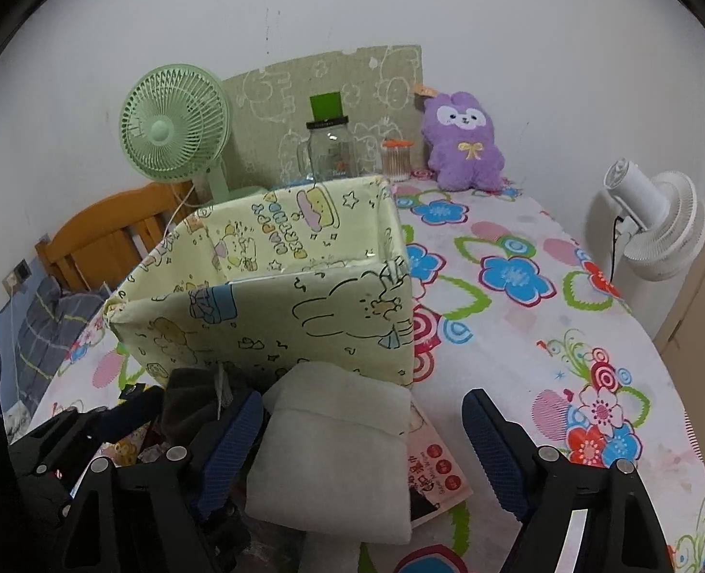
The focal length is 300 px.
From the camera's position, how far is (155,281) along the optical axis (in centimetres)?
20.0

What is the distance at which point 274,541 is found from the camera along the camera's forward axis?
0.096 meters

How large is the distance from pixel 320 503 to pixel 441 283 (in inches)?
8.68

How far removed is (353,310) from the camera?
0.452 ft

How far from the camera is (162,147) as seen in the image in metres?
0.367

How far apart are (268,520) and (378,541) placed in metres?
0.047

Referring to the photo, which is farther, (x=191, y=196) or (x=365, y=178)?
(x=191, y=196)

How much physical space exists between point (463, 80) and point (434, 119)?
0.144m

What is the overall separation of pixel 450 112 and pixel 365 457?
1.773 ft

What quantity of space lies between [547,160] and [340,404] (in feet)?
2.294

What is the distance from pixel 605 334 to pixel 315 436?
0.809ft

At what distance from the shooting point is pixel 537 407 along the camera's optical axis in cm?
15.4

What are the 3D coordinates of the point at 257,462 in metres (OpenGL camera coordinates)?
(-0.043, -0.076, -0.108)

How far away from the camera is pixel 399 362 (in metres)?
0.162

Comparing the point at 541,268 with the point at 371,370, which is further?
the point at 541,268

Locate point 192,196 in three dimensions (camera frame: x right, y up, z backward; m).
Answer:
(-0.399, 0.232, -0.641)

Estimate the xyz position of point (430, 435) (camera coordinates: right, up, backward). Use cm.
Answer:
(4.3, -8.3, -14.8)

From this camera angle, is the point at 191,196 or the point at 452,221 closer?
the point at 452,221

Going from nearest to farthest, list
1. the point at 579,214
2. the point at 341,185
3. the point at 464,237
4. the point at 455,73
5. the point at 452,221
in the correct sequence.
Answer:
1. the point at 341,185
2. the point at 464,237
3. the point at 452,221
4. the point at 455,73
5. the point at 579,214

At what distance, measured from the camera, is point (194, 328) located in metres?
0.144

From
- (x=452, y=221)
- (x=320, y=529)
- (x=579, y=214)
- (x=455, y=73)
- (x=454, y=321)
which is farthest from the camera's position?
(x=579, y=214)

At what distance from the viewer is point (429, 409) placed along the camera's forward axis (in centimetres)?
17.1

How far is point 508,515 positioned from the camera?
10.6cm
